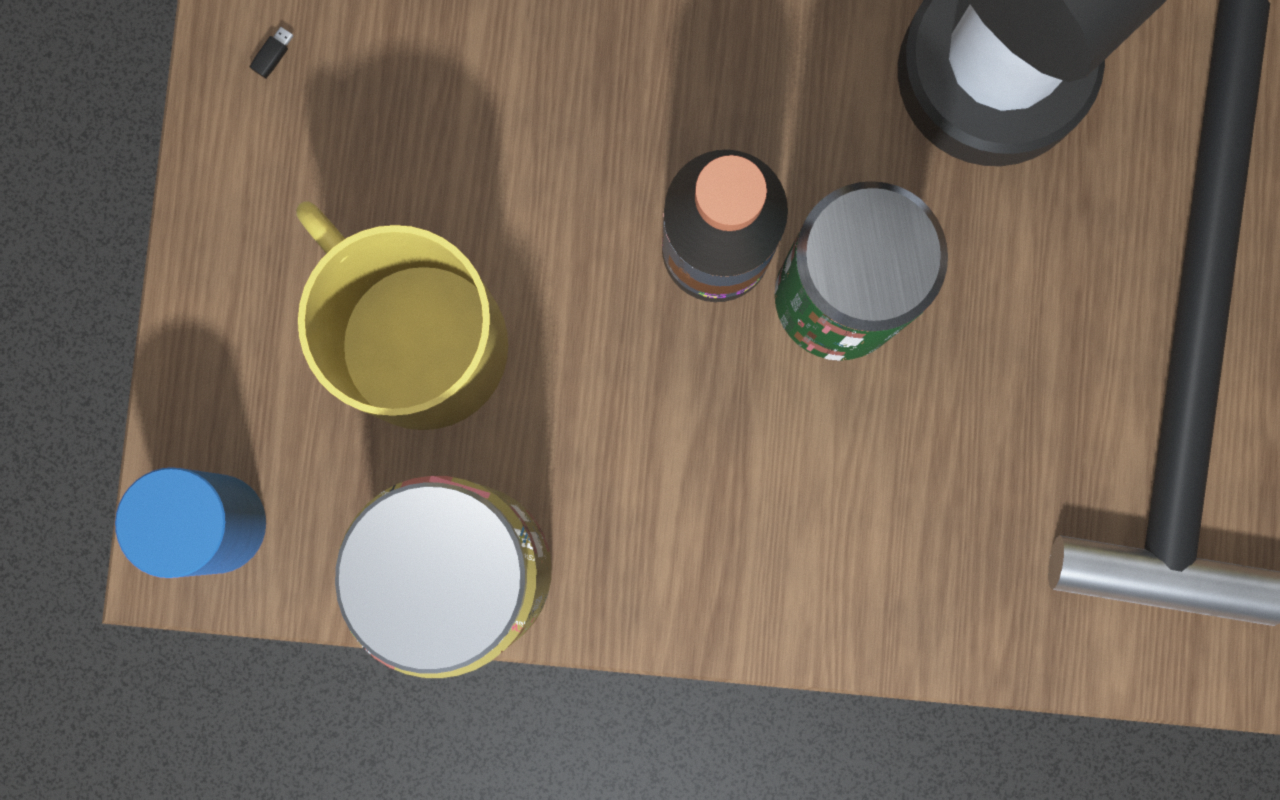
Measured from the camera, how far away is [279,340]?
800 mm

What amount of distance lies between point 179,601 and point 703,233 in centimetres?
32.7

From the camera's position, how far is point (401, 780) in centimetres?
167.3

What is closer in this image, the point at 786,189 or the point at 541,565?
the point at 541,565

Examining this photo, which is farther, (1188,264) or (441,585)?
(1188,264)

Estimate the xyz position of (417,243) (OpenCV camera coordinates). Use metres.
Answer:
(-0.103, -0.073, 0.731)

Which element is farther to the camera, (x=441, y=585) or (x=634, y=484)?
(x=634, y=484)

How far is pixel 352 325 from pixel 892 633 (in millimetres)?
313

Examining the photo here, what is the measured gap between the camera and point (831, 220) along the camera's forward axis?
68.1cm

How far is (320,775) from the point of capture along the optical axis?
5.490ft

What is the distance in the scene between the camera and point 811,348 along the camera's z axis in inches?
30.64

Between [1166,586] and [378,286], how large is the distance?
0.417 m

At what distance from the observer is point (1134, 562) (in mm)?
764

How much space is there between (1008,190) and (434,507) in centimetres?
34.8

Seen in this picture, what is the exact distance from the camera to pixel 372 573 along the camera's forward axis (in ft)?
2.138

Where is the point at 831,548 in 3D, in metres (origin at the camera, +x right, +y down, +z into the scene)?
(0.096, 0.075, 0.790)

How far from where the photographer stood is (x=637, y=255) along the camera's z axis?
0.803 metres
